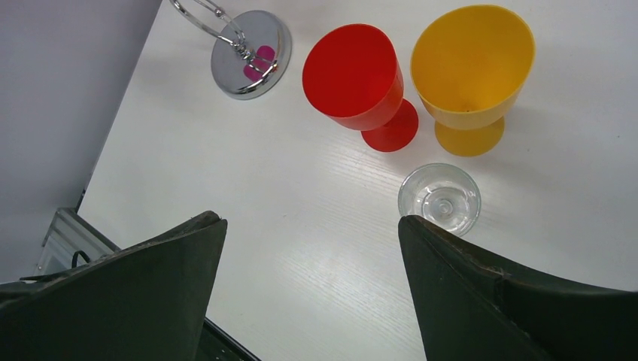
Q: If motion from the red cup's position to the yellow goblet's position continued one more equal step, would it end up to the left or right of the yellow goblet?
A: right
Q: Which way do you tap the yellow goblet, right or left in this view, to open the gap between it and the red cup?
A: right
